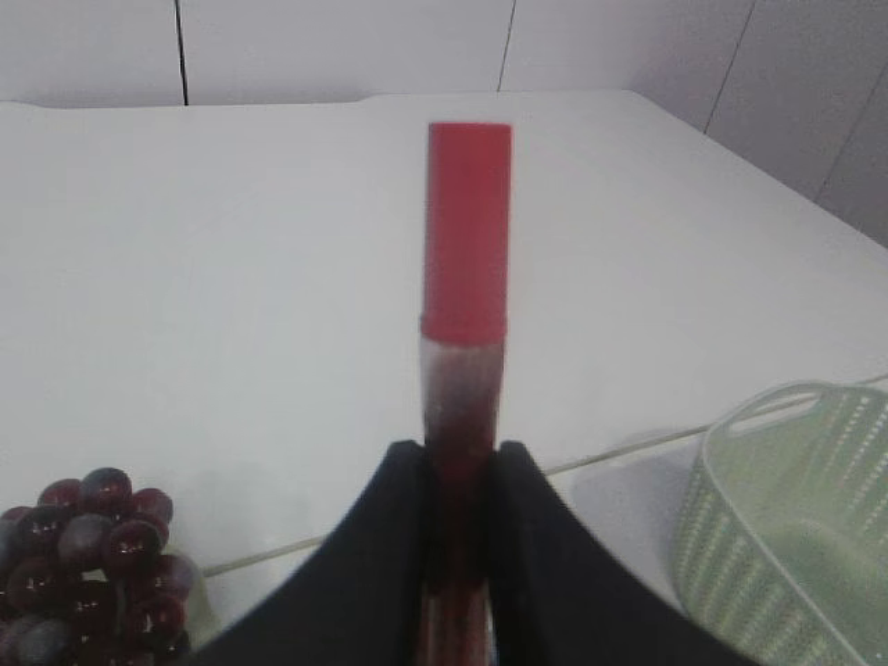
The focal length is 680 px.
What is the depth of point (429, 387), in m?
0.102
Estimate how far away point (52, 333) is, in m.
0.442
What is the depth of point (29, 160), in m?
0.614
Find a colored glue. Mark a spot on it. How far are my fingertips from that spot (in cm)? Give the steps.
Where the fingertips would meet: at (457, 490), depth ≈ 12.0 cm
Colored glue: at (465, 279), depth ≈ 9.6 cm
Forward = object depth - fingertip depth = 9.6 - 12.0 = -2.4 cm
Right of the fingertips ≈ 0.1 cm
Down from the fingertips ≈ -3.6 cm
Straight-line distance = √(forward² + right² + down²) = √((-2.4)² + 0.1² + (-3.6)²) = 4.3 cm
